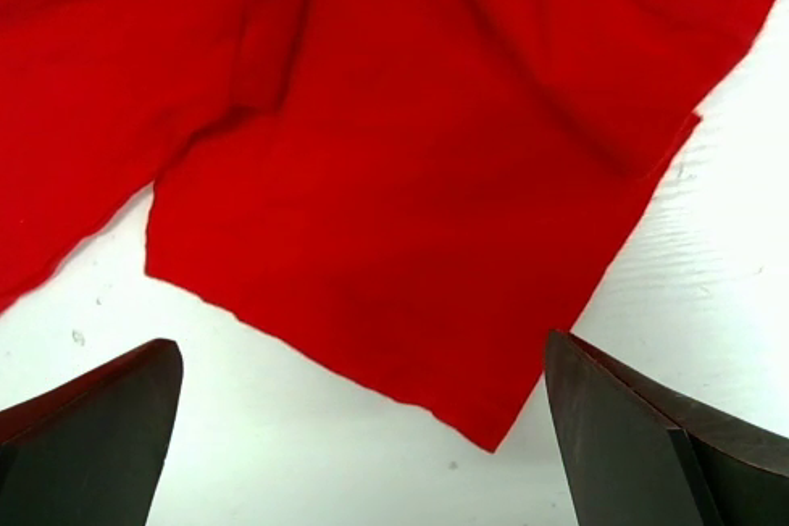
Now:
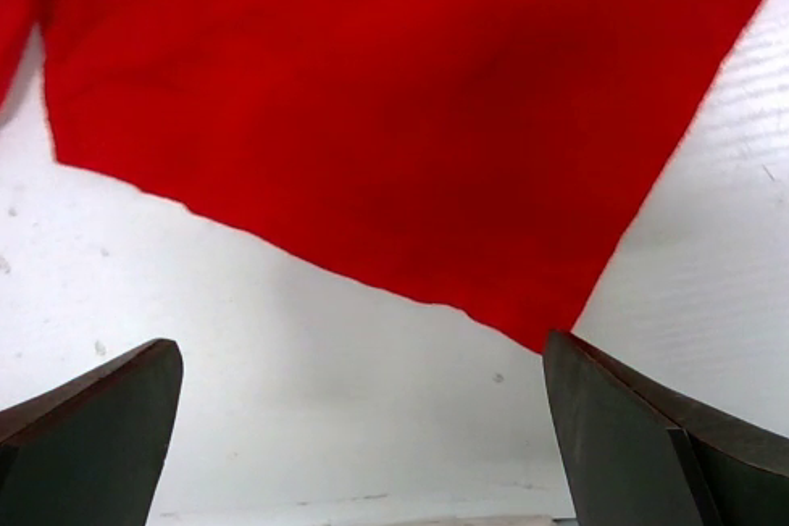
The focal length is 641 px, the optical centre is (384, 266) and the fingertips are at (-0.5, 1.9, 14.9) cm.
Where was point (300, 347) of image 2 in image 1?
[302, 427]
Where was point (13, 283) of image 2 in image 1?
[84, 353]
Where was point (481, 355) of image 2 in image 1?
[440, 447]
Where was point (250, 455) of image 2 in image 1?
[248, 512]
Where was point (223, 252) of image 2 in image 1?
[254, 350]
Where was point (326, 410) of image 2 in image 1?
[316, 479]
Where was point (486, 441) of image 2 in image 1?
[440, 515]
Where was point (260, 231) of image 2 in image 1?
[285, 337]
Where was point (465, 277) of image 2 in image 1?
[432, 386]
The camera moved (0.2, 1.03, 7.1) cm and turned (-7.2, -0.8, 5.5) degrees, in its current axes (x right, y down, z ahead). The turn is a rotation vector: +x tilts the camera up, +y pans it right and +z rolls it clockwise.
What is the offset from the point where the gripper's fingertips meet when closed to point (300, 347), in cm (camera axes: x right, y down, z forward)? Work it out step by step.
Match in image 1: (302, 427)
Lens distortion: small
With the camera's turn undone = (302, 427) rotated by (7.2, 0.8, -5.5) degrees = (325, 350)
Parallax in x = 325 - 300 = 25 px
Pixels from centre = 325 - 384 = -59 px
Depth = (focal length * move right - pixels from centre * move ahead) / parallax = (641 * 0.2 - (-59) * 7.1) / 25 = (128.2 - (-418.9)) / 25 = 547.1 / 25 = 21.9 cm
Right of the camera = (x - centre x) * depth / focal length = (300 - 384) * 21.9 / 641 = -2.9 cm
Down from the camera = (y - centre y) * depth / focal length = (347 - 266) * 21.9 / 641 = 2.8 cm
From the fingertips = (right, down, depth) - fingertips = (-2.9, 2.8, 21.9) - (-0.5, 1.9, 14.9) = (-2.4, 0.9, 7.0) cm
Between the fingers? no
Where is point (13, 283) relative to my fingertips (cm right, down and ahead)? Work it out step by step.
Match in image 1: (84, 353)
Lens distortion: small
With the camera's turn undone = (84, 353) rotated by (7.2, 0.8, -5.5) degrees = (104, 299)
Parallax in x = 104 - 13 = 91 px
Pixels from centre = 104 - 384 = -280 px
Depth = (focal length * move right - pixels from centre * move ahead) / parallax = (641 * 0.2 - (-280) * 7.1) / 91 = (128.2 - (-1988)) / 91 = 2116.2 / 91 = 23.3 cm
Right of the camera = (x - centre x) * depth / focal length = (13 - 384) * 23.3 / 641 = -13.5 cm
Down from the camera = (y - centre y) * depth / focal length = (283 - 266) * 23.3 / 641 = 0.6 cm
From the fingertips = (right, down, depth) - fingertips = (-13.5, 0.6, 23.3) - (-0.5, 1.9, 14.9) = (-13.0, -1.3, 8.4) cm
Between the fingers? no
